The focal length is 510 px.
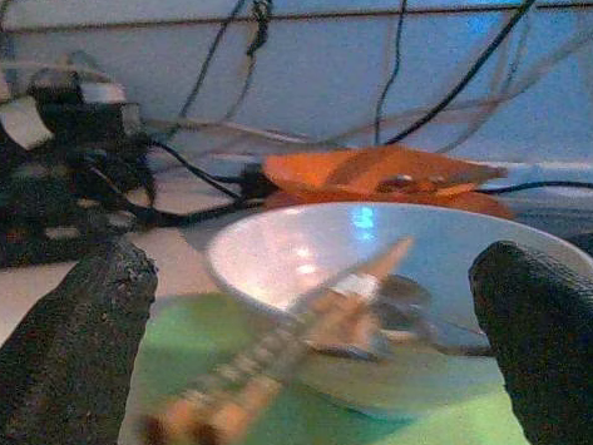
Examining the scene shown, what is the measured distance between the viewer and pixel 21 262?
398 millimetres

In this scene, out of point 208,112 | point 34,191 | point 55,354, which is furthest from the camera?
point 208,112

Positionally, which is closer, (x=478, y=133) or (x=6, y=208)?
(x=6, y=208)

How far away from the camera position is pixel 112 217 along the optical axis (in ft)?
1.592

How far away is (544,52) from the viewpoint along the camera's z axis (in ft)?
1.681

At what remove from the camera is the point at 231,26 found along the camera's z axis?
22.74 inches

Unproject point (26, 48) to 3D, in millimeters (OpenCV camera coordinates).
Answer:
(-359, -232, 661)

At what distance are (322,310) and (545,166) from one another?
479 millimetres

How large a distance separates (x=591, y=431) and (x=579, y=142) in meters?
0.551

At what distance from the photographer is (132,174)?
0.579 m

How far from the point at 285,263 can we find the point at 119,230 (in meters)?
0.246

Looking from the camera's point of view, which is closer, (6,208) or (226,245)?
(226,245)

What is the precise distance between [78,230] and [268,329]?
0.299 meters

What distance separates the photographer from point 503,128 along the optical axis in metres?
0.553

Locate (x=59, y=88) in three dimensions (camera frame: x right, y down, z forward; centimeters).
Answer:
(-27.9, -15.8, 58.7)

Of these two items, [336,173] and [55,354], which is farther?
[336,173]

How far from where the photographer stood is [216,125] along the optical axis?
0.616 metres

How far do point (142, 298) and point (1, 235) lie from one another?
0.368m

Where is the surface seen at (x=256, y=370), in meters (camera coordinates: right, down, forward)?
(-0.010, 0.035, 0.121)

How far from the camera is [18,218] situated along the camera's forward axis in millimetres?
401

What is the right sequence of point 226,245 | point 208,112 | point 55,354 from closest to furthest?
1. point 55,354
2. point 226,245
3. point 208,112

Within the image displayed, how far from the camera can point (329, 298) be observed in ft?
0.561

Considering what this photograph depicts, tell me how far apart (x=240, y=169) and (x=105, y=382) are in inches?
21.44
